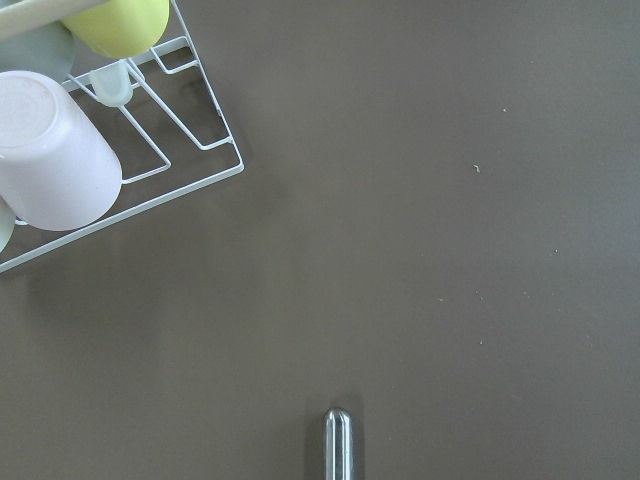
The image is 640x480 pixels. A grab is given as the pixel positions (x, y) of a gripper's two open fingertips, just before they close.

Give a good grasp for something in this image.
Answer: [[170, 78], [182, 137]]

